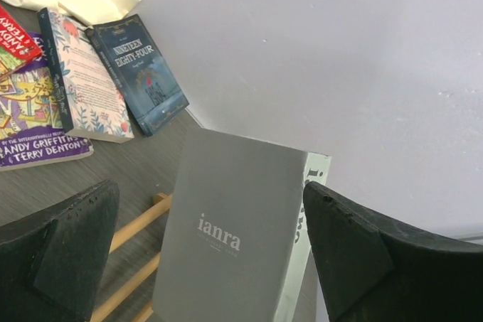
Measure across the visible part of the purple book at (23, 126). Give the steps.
Real size ≈ 11.7 cm
Edges: (0, 83), (43, 163)
Apparent size = sqrt((43 - 0)^2 + (163 - 83)^2) = 91 px
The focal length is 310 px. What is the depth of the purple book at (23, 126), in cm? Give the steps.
Distance from the camera = focal length * real size / apparent size = 310 * 11.7 / 91 = 39.9 cm
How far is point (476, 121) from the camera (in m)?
0.580
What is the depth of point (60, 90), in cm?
42.5
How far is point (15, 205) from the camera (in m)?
0.384
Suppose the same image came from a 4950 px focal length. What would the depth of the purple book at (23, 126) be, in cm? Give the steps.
Distance from the camera = focal length * real size / apparent size = 4950 * 11.7 / 91 = 636.4 cm
